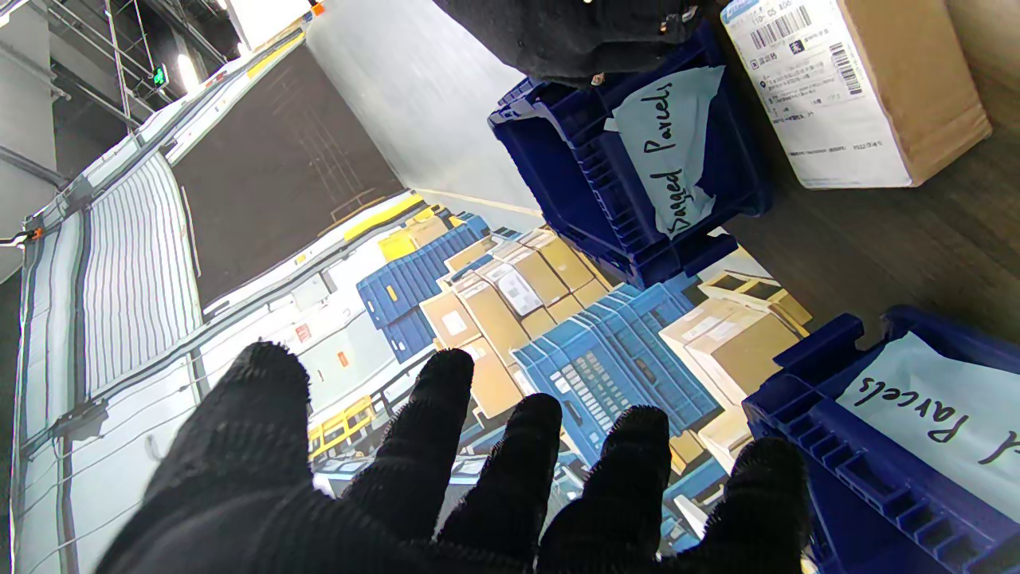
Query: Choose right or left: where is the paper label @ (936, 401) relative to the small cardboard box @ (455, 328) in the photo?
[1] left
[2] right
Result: [2] right
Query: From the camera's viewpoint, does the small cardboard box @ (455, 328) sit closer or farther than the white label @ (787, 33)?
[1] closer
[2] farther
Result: [2] farther
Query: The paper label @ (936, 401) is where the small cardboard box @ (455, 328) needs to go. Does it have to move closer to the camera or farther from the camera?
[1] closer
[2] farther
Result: [1] closer
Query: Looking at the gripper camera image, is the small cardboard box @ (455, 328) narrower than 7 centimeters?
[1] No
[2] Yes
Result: [2] Yes
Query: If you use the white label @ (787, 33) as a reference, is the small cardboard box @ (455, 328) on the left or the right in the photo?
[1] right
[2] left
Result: [2] left
